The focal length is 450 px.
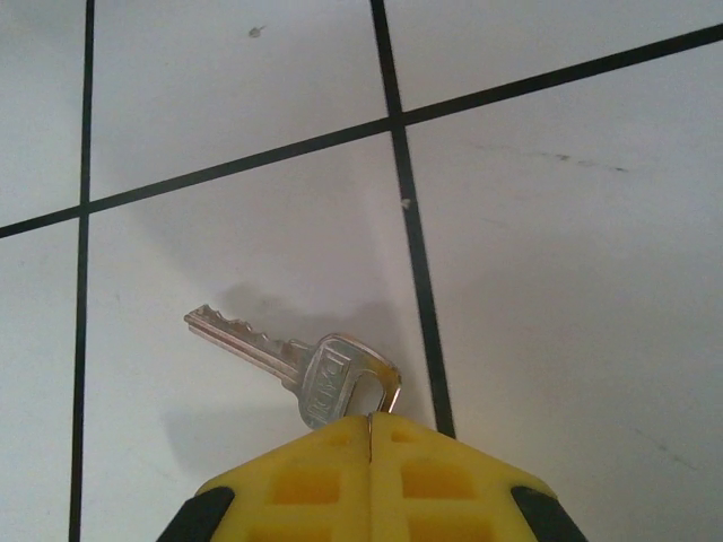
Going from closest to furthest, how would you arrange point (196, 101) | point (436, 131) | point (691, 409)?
point (691, 409) → point (436, 131) → point (196, 101)

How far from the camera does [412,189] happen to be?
0.107 m

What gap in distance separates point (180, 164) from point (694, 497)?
142mm

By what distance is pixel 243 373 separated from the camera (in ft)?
0.360

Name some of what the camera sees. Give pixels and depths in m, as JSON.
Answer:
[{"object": "silvery key", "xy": [323, 374], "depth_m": 0.102}]

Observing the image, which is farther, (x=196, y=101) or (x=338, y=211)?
(x=196, y=101)

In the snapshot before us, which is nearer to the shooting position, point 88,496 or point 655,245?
point 655,245

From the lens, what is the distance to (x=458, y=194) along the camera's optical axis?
0.103 m

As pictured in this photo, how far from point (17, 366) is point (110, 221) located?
2.02 inches

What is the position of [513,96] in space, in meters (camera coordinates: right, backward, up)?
(0.036, -0.104, 0.042)

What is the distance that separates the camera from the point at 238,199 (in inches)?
4.75

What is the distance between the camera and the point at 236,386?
109 mm

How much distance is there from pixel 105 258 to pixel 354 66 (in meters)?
0.090

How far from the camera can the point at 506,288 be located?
0.096 meters

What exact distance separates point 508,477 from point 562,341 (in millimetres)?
35

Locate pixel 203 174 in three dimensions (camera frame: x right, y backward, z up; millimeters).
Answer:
(-44, -126, 29)

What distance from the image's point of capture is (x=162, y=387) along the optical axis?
116 millimetres

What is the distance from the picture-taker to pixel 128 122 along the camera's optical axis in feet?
0.455
